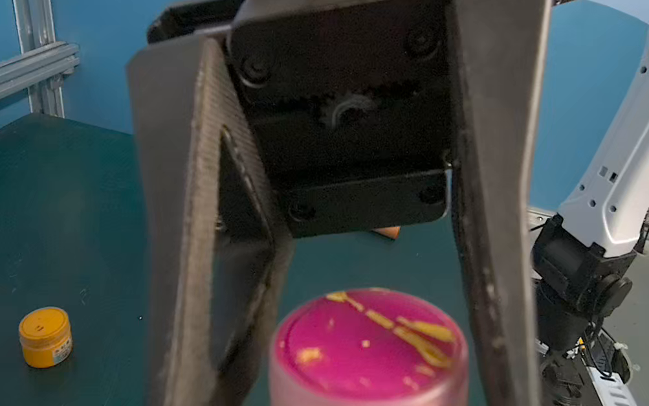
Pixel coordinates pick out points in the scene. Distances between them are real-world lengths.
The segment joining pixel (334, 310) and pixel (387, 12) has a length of 62 millimeters.
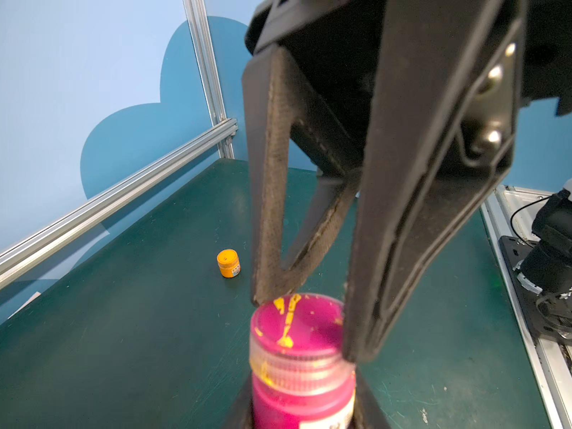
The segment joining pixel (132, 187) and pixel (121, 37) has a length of 251 millimeters.
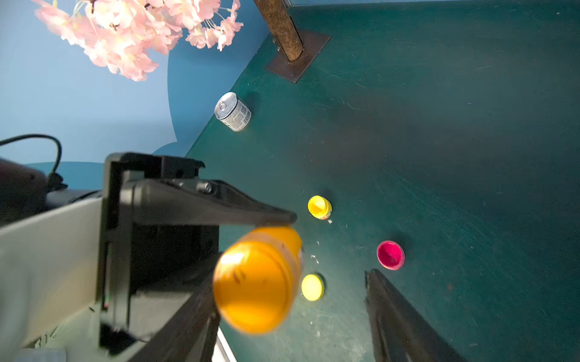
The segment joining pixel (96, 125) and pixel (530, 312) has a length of 842 millimeters.
